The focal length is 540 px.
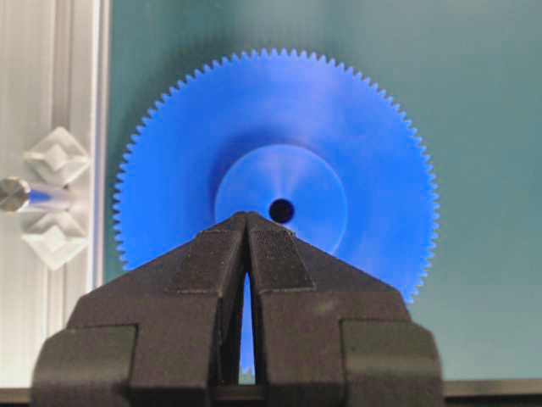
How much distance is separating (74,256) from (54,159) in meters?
0.044

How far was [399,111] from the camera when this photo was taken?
0.281 metres

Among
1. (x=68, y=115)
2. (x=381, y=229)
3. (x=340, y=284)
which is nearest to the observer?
(x=340, y=284)

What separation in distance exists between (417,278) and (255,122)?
112mm

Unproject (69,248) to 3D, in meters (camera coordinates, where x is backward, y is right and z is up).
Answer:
(-0.238, -0.084, -0.021)

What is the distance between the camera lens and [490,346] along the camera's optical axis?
283 mm

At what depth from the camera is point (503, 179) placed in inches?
11.21

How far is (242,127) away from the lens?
26.4 cm

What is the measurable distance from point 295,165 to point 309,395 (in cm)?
18.5

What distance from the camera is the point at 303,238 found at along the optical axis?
25.6 cm

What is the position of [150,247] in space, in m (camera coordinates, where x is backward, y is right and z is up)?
(-0.258, -0.053, -0.023)

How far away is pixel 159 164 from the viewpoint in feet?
0.853

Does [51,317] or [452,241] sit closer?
[51,317]

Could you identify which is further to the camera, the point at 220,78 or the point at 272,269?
the point at 220,78

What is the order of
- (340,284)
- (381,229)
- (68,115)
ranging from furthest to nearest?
(381,229) → (68,115) → (340,284)

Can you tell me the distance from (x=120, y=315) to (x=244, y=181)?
16.7cm

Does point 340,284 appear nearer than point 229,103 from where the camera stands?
Yes

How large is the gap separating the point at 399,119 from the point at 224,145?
0.291 feet

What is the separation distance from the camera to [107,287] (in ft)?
0.327

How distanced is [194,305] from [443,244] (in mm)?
216

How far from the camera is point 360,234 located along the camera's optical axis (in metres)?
0.265

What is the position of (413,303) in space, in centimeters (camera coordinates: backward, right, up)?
(-27.9, 7.9, -5.3)

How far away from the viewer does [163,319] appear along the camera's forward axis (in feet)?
0.296
